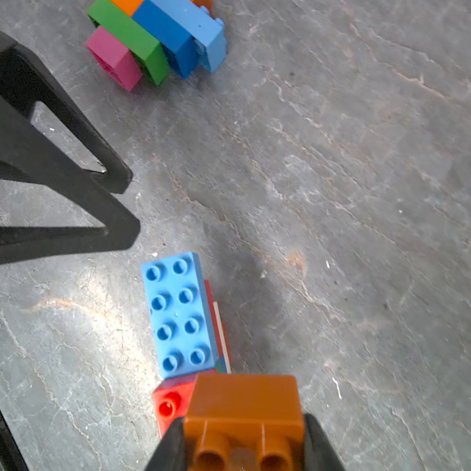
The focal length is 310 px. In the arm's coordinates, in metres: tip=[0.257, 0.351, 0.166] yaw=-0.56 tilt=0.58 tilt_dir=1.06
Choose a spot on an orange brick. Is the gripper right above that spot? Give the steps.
Orange brick: at (242, 421)
Where the gripper would land: (243, 431)
Gap right in the picture ≈ 0.000 m
Gap up in the picture ≈ 0.009 m
Picture right, in the arm's axes = (cos(yaw), sin(yaw)) = (cos(-0.56), sin(-0.56)) = (0.847, -0.531)
Picture up, in the arm's axes = (-sin(yaw), cos(yaw)) = (0.531, 0.847)
Move = gap right · picture right + gap up · picture up = 0.000 · (0.847, -0.531) + 0.009 · (0.531, 0.847) = (0.005, 0.008) m
New position = tip + move = (0.257, 0.351) + (0.005, 0.008) = (0.262, 0.359) m
Length of the move = √(0.005² + 0.008²) = 0.009 m
Lined up (within 0.02 m)? 0.009 < 0.02, so yes
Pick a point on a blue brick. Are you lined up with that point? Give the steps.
Blue brick: at (181, 318)
Where the gripper would land: (243, 431)
Gap right in the picture ≈ -0.038 m
Gap up in the picture ≈ 0.027 m
Picture right, in the arm's axes = (cos(yaw), sin(yaw)) = (cos(-0.56), sin(-0.56)) = (0.847, -0.531)
Picture up, in the arm's axes = (-sin(yaw), cos(yaw)) = (0.531, 0.847)
Move = gap right · picture right + gap up · picture up = -0.038 · (0.847, -0.531) + 0.027 · (0.531, 0.847) = (-0.018, 0.043) m
New position = tip + move = (0.257, 0.351) + (-0.018, 0.043) = (0.239, 0.394) m
Length of the move = √((-0.018)² + 0.043²) = 0.047 m
Lined up (within 0.02 m)? 0.047 ≥ 0.02, so no
